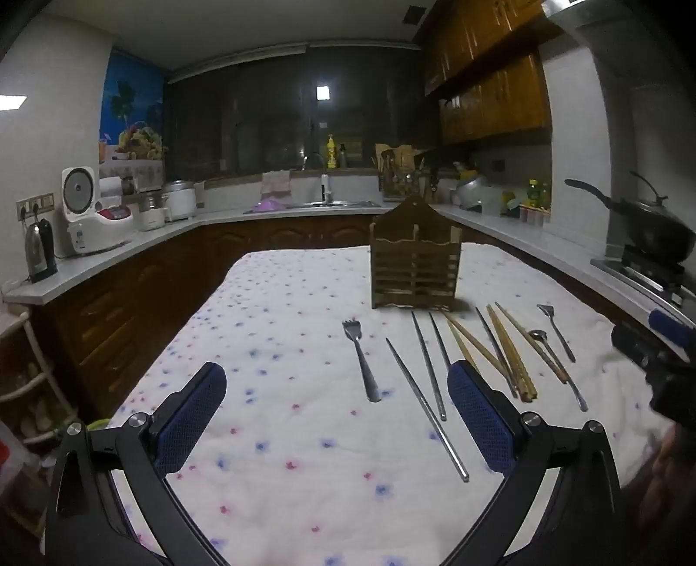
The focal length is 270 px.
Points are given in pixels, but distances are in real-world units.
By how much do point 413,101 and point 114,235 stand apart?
2.27 m

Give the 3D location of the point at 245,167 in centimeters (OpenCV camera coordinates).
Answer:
(-75.0, -99.0, 200.2)

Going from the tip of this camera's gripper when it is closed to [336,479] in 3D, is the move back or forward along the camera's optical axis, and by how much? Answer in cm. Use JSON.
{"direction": "forward", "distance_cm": 3.9}

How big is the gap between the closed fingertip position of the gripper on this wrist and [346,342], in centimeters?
22.9

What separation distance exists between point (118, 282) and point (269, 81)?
6.532 ft

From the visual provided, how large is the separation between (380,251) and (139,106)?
2.36 meters

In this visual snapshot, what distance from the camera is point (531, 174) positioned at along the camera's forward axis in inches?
45.79

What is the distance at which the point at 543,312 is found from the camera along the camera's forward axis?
1.256 feet

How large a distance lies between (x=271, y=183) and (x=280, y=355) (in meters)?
1.82

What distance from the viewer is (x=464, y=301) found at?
454 mm

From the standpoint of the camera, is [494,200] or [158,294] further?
[494,200]

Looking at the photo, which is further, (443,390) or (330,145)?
(330,145)

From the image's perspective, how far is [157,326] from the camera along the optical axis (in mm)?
1047

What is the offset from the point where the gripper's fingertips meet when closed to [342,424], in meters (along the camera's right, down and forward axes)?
(0.008, 0.093, 0.095)

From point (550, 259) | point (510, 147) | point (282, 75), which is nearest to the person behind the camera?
point (550, 259)

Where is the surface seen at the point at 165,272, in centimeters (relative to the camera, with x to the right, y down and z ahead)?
(-83.0, -6.8, 113.2)

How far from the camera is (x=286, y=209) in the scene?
165.1cm

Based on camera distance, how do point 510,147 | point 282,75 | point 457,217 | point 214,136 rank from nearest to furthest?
point 457,217, point 510,147, point 282,75, point 214,136

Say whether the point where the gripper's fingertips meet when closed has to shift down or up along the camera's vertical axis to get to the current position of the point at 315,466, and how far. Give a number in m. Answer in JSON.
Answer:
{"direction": "down", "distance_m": 0.111}

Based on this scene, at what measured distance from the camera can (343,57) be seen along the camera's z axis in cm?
165.7

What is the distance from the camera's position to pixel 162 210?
4.407 feet

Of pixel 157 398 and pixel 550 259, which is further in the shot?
pixel 550 259

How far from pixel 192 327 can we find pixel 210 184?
1917 mm

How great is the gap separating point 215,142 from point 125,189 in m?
0.92

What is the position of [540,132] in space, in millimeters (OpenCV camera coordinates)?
(944, -706, 807)

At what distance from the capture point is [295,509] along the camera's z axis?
14.4cm

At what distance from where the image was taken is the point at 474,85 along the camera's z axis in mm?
1136
